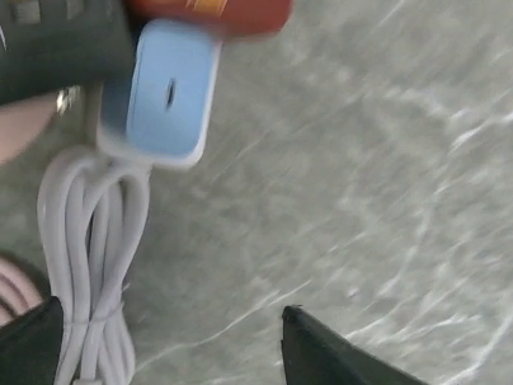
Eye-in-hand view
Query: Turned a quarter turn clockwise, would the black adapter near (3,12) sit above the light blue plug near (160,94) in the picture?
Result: Yes.
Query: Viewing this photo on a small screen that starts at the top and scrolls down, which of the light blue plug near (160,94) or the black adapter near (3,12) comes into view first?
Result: The black adapter.
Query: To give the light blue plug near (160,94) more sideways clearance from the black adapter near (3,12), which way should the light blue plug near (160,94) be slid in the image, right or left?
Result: Right.
